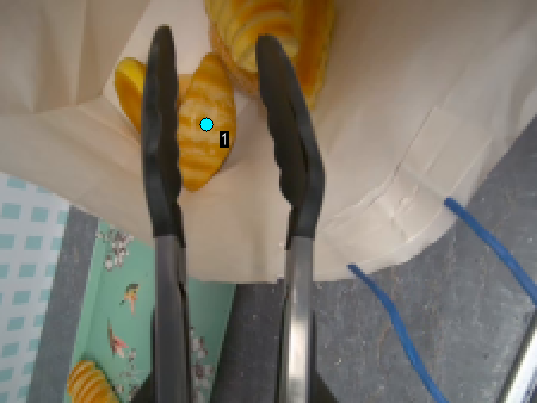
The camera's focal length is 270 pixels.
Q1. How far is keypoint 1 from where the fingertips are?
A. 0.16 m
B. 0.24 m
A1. B

